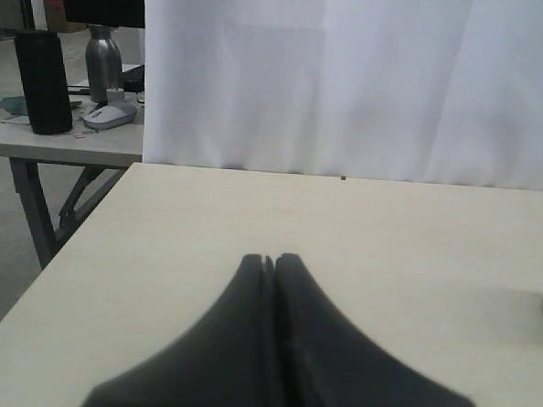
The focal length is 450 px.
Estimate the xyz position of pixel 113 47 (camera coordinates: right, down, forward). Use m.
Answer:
(-0.333, -0.331, 0.951)

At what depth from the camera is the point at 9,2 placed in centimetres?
451.6

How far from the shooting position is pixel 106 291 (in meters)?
0.433

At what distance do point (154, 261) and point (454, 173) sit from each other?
0.453m

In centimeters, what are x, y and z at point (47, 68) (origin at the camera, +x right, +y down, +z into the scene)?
(-37.5, -22.7, 75.8)

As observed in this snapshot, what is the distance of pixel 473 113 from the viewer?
24.64 inches

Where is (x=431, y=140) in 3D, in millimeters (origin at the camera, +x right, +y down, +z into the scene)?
(232, -91, 648)

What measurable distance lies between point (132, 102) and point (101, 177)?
0.602ft

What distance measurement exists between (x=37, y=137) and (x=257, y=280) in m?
0.817

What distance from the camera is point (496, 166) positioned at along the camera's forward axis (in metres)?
0.661

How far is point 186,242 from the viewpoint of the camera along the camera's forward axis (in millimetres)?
510

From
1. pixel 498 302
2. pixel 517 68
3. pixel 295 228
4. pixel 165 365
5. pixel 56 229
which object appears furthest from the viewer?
pixel 56 229

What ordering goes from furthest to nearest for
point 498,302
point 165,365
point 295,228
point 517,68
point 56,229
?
1. point 56,229
2. point 517,68
3. point 295,228
4. point 498,302
5. point 165,365

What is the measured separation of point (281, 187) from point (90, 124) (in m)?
0.409

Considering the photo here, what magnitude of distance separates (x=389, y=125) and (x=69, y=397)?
1.662 feet

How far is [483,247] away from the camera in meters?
0.532

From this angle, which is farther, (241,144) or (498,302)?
(241,144)

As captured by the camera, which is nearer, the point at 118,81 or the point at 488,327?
the point at 488,327

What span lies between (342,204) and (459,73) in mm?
236

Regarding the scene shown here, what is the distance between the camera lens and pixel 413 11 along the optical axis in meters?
0.568

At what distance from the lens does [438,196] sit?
0.645m

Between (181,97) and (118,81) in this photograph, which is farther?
(118,81)

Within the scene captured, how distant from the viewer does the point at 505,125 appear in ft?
2.073
